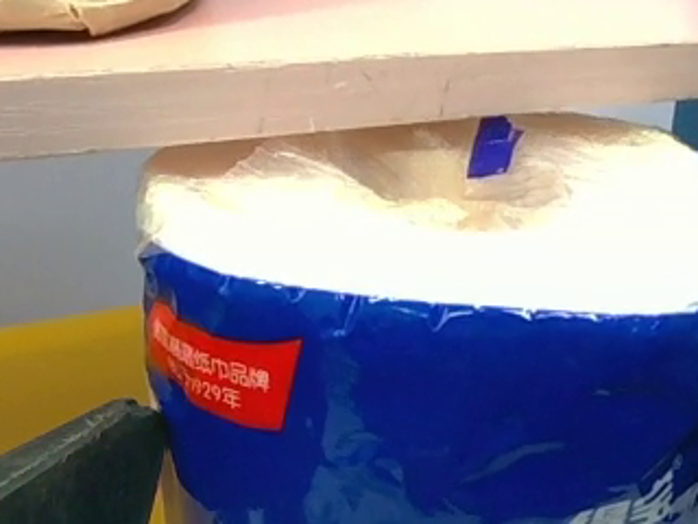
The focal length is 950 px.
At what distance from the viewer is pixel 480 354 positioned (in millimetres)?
114

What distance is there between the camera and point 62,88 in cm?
14.1

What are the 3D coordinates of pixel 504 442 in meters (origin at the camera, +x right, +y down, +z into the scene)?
(0.020, 0.023, 0.116)

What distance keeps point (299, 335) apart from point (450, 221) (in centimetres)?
3.0

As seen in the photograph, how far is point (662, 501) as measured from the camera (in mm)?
126

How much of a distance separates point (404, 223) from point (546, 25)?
3.30 inches

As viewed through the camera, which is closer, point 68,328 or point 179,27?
point 179,27

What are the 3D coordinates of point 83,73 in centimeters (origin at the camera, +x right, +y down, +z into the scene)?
(-3.7, -2.7, 14.2)

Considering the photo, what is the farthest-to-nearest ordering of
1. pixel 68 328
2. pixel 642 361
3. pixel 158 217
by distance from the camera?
pixel 68 328 → pixel 158 217 → pixel 642 361

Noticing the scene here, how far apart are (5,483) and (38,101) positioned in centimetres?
5.6

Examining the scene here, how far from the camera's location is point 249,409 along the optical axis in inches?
4.96

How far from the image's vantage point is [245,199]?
0.450ft

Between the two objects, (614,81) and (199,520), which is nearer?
(199,520)

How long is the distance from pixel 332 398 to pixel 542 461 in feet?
0.091

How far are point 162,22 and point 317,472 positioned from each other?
97 mm

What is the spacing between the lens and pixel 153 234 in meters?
0.136

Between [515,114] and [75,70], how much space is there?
76mm

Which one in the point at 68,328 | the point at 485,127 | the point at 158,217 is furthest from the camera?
the point at 68,328

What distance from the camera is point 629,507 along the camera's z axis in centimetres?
12.3

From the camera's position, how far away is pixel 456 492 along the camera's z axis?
0.391 feet

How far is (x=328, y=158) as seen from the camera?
162 mm

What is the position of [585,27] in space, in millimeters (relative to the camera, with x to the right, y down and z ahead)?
(49, -48, 193)

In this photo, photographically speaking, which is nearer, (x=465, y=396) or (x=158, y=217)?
(x=465, y=396)
